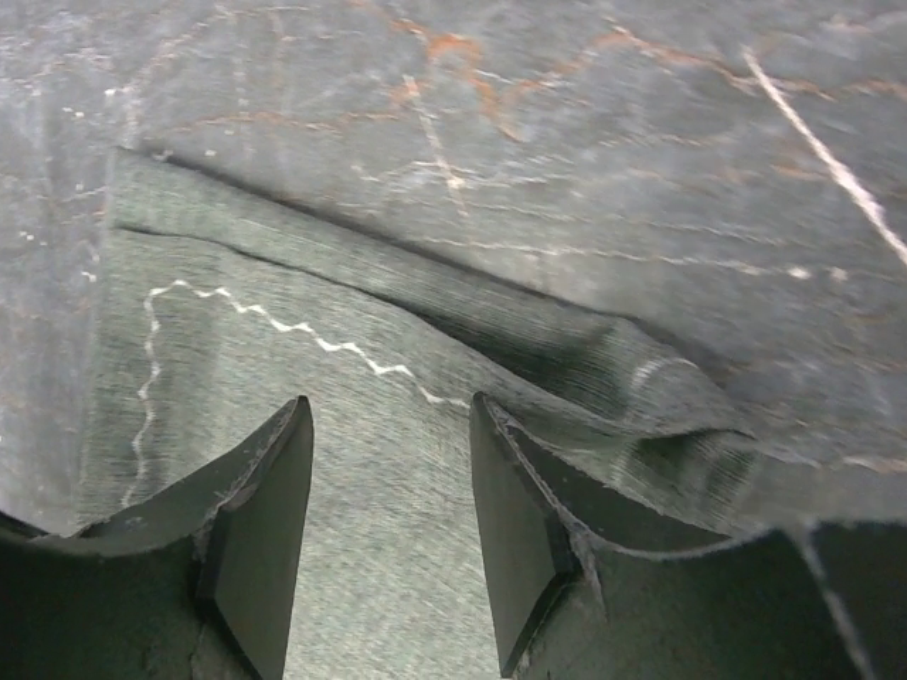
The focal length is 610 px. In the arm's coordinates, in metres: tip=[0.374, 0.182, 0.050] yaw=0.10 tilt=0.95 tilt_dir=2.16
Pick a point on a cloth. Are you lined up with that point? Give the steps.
Cloth: pixel (224, 383)
Going straight down, the gripper lands at: (460, 390)
Error right in the picture: about -0.106 m
Error up in the picture: about -0.007 m
Picture right, in the arm's axes = (cos(yaw), sin(yaw)) = (cos(0.10), sin(0.10)) = (0.995, 0.100)
Picture up, in the arm's axes = (-sin(yaw), cos(yaw)) = (-0.100, 0.995)
Move = error right * picture right + error up * picture up = -0.106 * (0.995, 0.100) + (-0.007) * (-0.100, 0.995) = (-0.105, -0.018) m
Goal = tip + move = (0.374, 0.182) + (-0.105, -0.018) = (0.269, 0.164) m
Length of the move = sqrt((-0.105)^2 + (-0.018)^2) = 0.107 m
Lined up (within 0.02 m)? 0.107 >= 0.02, so no
